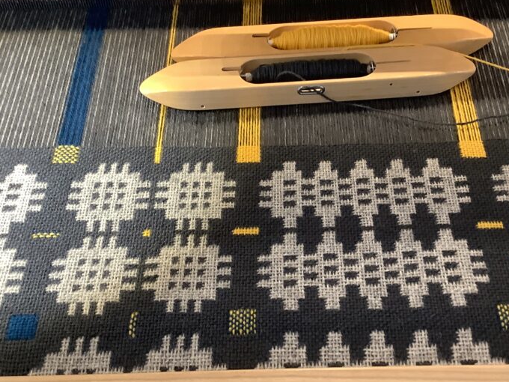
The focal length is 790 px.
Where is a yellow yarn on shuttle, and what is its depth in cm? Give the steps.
Position in the image: (329, 37)
Opposite edges: (269, 41), (391, 33)
Span in the image = √((391 - 269)² + (41 - 33)²) = 122 px
Actual span ≈ 10.8 cm
Distance from the camera = focal length · actual span / span in the image = 790 · 10.8 / 122 = 69.9 cm
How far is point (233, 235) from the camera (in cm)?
63.1
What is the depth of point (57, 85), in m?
0.720
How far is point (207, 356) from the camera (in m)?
0.584
